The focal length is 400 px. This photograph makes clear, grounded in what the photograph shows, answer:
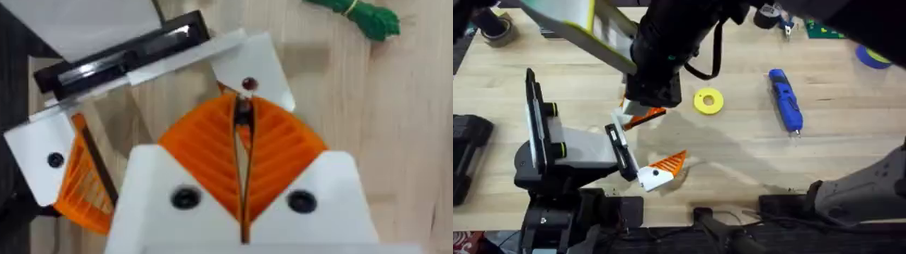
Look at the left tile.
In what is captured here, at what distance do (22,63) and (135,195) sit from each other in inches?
51.20

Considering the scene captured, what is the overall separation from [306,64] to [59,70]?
0.871 feet

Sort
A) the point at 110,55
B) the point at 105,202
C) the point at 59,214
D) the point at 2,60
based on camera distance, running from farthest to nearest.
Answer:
the point at 2,60, the point at 59,214, the point at 105,202, the point at 110,55

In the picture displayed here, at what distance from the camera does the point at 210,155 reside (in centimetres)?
16.4

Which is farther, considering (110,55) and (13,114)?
(13,114)

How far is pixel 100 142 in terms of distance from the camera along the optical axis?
0.434 m

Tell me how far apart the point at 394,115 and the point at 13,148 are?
1.195 ft

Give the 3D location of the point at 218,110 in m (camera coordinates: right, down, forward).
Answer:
(-0.004, -0.008, 0.183)

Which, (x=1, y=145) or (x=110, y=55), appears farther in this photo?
(x=1, y=145)

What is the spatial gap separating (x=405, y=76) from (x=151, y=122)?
0.278 metres

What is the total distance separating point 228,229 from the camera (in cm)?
12.2

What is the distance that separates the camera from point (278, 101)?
0.249m

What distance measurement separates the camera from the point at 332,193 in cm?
14.1

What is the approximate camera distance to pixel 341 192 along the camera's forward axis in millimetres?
142

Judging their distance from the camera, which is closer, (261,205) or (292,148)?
(261,205)

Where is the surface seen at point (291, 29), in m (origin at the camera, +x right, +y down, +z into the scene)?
(0.069, -0.103, 0.411)

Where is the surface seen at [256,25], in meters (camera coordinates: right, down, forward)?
(0.032, -0.107, 0.410)

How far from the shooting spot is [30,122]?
0.247 meters

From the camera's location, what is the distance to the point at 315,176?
150mm

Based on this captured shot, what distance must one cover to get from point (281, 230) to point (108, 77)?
0.522 ft

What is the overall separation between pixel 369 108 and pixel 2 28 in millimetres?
1213

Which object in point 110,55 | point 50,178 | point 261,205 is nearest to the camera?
point 261,205

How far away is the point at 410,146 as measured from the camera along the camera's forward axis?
1.435 feet
